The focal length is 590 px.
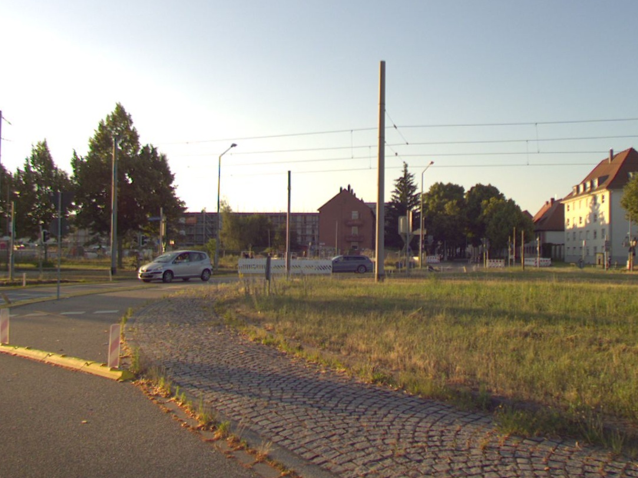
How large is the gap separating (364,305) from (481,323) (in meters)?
3.17

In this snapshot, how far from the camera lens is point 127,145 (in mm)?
54893

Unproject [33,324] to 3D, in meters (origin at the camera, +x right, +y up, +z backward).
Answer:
(-5.71, -1.67, -11.77)

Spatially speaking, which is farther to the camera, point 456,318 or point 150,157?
point 150,157

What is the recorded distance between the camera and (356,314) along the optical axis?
35.0 feet

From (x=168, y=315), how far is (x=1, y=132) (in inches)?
935

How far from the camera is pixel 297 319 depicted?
982 cm

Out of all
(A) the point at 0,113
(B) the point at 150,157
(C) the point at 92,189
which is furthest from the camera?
(B) the point at 150,157

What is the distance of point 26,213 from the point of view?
5863 centimetres

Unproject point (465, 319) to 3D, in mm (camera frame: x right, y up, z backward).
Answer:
(2292, -1231, -9246)

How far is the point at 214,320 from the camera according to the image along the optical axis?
11002 millimetres

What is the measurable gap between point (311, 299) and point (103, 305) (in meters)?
6.11

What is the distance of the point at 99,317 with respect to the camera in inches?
503

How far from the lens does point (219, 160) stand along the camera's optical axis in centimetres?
4960

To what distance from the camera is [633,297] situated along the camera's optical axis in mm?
12461

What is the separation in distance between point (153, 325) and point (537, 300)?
7.39 m

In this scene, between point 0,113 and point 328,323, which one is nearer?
point 328,323

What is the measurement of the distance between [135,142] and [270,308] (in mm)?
48328

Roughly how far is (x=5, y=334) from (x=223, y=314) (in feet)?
13.1

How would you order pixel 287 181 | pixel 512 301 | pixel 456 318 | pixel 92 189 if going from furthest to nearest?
pixel 92 189
pixel 287 181
pixel 512 301
pixel 456 318

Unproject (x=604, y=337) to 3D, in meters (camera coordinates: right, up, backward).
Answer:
(3.46, -1.17, -7.17)

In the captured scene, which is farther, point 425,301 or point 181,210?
point 181,210

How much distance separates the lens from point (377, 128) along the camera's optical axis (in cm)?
2302
